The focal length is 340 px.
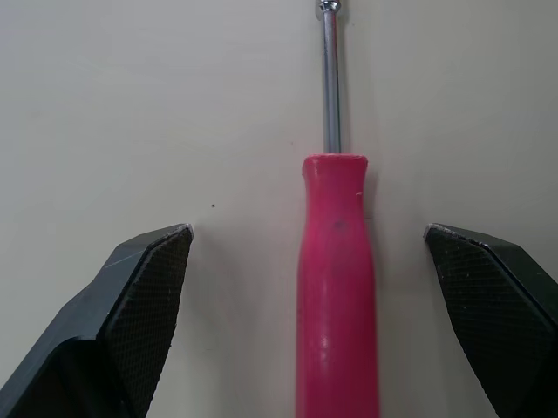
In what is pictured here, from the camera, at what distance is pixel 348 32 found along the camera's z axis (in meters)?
0.12

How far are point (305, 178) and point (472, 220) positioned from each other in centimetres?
5.4

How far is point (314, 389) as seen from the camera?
0.09 metres

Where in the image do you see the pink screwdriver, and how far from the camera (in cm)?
(339, 288), 9.1 cm

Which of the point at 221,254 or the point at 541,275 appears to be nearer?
the point at 541,275

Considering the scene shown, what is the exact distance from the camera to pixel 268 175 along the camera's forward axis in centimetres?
11.4

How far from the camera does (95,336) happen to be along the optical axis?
0.181 feet

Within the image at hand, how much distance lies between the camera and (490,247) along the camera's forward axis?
73 millimetres

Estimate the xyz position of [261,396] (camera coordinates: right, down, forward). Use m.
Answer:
(-0.004, 0.054, 0.099)

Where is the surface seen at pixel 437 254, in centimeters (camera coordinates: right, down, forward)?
(4.5, 1.3, 9.5)

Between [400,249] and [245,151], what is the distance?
59 millimetres

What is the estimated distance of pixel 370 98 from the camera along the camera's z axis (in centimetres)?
11.6

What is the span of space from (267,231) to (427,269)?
51 mm

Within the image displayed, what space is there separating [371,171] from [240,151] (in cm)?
4.4

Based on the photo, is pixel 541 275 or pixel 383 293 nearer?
pixel 541 275

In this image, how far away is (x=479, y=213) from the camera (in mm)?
107

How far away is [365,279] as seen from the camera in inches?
3.64

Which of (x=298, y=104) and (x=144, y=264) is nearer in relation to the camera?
(x=144, y=264)
